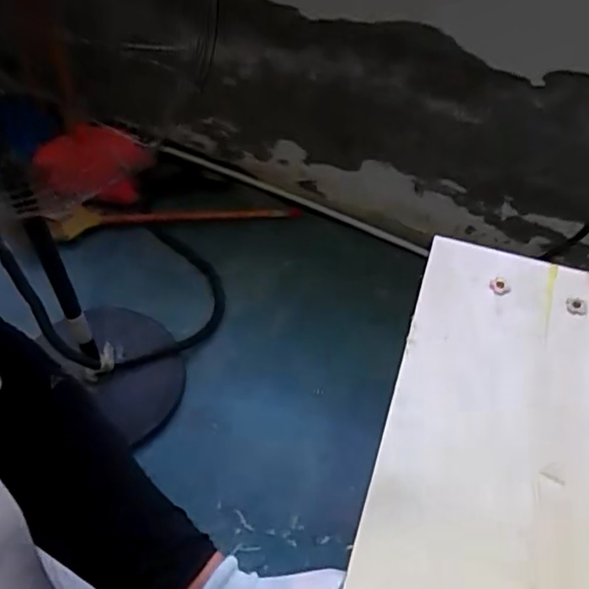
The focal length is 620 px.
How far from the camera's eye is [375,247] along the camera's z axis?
186.7 centimetres

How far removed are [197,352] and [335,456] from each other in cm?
45.0

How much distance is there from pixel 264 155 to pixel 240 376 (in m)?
0.732

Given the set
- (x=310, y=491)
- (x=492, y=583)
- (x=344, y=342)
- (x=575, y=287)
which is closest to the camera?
(x=492, y=583)

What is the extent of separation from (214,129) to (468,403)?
1.660 meters

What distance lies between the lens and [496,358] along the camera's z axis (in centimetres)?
49.6

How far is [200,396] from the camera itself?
64.13 inches

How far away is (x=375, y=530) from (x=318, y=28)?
1.338 metres

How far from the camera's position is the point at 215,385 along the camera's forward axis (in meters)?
1.640

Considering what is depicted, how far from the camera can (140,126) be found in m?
2.026

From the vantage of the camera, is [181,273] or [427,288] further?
[181,273]

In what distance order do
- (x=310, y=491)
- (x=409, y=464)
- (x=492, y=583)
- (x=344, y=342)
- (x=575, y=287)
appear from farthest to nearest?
(x=344, y=342) → (x=310, y=491) → (x=575, y=287) → (x=409, y=464) → (x=492, y=583)

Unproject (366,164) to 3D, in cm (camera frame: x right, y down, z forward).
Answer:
(20.9, -37.8, 181.1)

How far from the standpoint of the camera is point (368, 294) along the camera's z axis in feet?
5.739

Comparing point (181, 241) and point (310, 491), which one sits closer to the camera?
point (310, 491)

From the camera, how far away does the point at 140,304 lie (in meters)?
1.731

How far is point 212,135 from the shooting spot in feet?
6.552

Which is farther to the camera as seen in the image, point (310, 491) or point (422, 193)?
point (422, 193)

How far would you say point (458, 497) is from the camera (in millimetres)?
435

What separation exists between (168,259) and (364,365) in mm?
640

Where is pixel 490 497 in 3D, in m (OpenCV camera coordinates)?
(0.136, 0.142, 0.434)

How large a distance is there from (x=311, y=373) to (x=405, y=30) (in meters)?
0.860

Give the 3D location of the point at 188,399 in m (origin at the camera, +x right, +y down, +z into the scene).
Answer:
(-0.278, 0.273, 1.626)
